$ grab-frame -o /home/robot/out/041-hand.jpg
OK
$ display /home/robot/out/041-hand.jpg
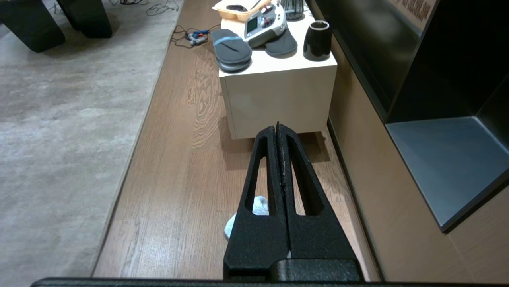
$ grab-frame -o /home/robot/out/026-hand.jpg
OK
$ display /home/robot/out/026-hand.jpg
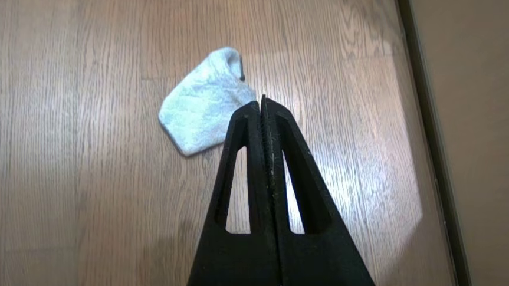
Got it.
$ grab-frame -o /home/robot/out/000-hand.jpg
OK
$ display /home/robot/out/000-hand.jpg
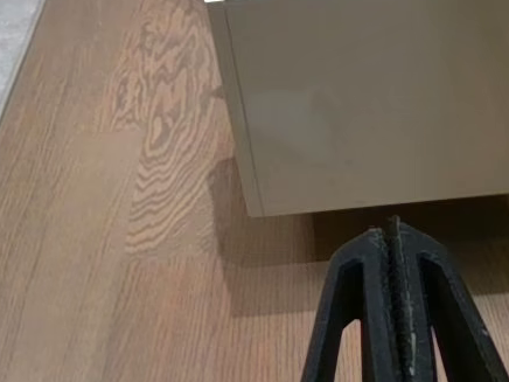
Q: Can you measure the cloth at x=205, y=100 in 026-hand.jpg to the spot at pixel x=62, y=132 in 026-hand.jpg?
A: It comes to 0.28 metres.
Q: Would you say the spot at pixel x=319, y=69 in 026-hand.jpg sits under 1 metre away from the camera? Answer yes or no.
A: yes
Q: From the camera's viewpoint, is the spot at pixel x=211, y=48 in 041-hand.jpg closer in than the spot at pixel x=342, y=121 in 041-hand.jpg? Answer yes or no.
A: no
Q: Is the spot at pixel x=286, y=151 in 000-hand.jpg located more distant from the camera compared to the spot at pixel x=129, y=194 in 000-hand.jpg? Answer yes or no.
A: no
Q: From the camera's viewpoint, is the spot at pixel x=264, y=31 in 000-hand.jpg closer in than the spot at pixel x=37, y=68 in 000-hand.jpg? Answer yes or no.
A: yes
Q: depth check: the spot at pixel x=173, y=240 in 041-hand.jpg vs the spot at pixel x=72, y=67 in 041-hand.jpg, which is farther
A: The spot at pixel x=72, y=67 in 041-hand.jpg is further.
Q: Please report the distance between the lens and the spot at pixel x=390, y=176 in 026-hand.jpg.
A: 0.66 metres from the camera.
